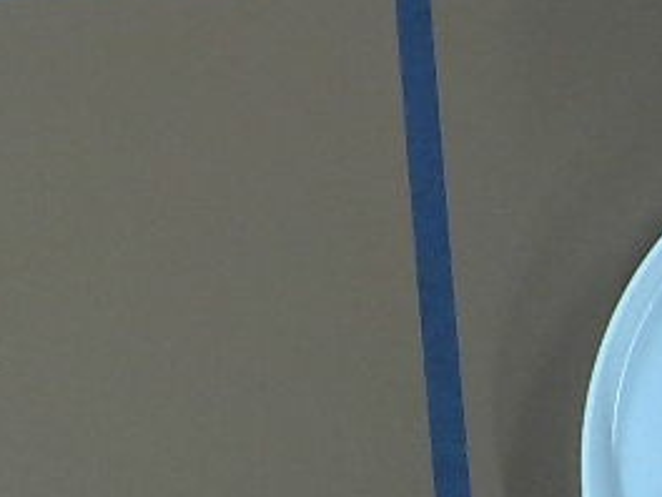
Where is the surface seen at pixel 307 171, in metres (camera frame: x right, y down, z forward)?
(-0.007, -0.022, 0.334)

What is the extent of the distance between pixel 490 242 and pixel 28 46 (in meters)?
0.14

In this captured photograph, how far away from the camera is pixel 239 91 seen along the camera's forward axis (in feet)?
1.09

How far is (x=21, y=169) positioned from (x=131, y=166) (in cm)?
3.1

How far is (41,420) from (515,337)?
0.444ft

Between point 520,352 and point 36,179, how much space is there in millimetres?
145

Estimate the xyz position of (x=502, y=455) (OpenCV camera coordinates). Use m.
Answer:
(0.048, 0.058, 0.339)

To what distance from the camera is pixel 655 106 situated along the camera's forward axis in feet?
1.11

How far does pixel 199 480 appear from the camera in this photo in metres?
0.33

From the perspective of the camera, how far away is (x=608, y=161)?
33.9cm

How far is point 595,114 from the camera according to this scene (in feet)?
1.11

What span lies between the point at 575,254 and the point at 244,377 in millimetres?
99

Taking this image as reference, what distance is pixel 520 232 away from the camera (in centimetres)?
33.8

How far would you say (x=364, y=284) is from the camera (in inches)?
13.21

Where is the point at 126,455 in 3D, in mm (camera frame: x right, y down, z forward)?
(-58, 58, 332)

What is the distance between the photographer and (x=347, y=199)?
33.5cm

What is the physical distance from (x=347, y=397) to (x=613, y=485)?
0.08 m

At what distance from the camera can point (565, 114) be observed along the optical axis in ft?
1.11
